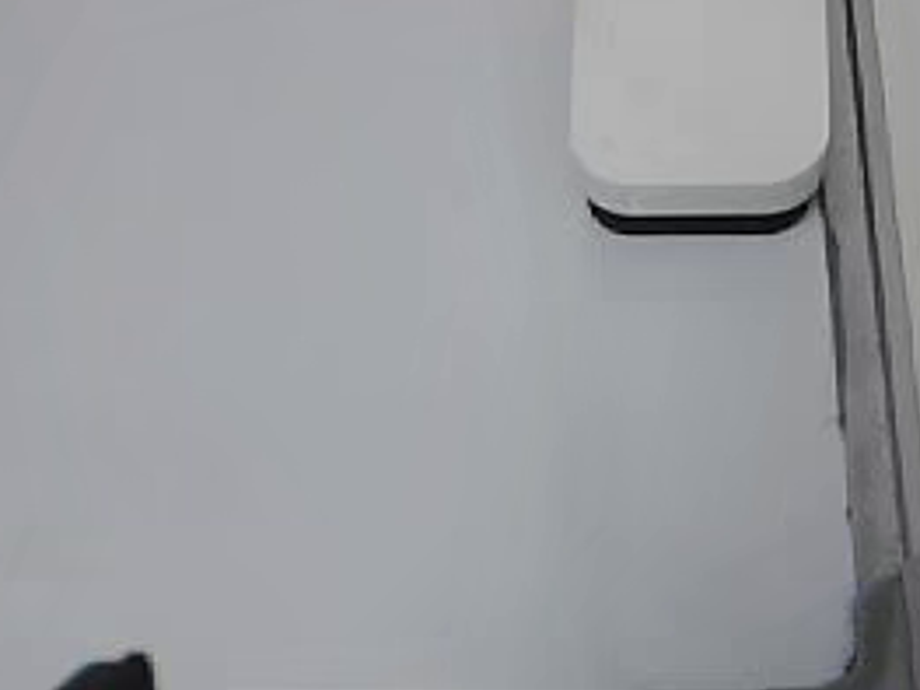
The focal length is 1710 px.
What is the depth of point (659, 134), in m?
0.428
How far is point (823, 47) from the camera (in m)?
0.442
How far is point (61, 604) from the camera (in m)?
0.377
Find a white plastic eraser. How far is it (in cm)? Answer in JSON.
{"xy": [697, 40], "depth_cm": 44.9}
